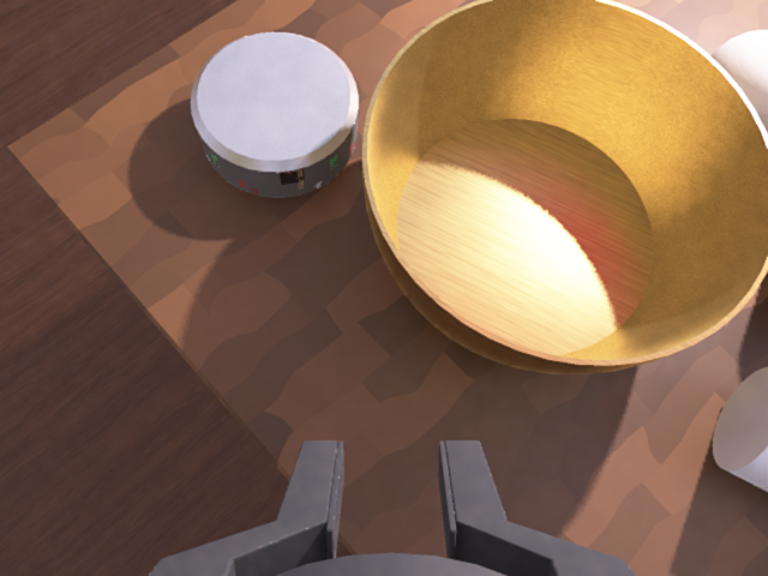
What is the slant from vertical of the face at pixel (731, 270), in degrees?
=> 9 degrees
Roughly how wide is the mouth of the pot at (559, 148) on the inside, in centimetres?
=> 17.6 cm
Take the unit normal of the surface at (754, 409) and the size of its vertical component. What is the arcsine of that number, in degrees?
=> 0 degrees
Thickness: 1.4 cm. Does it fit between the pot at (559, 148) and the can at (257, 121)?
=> Yes
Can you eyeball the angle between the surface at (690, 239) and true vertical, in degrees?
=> 21 degrees
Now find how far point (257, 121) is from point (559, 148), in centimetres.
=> 16.7 cm
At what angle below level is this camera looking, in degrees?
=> 70 degrees
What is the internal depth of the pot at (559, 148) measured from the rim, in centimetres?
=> 7.2 cm
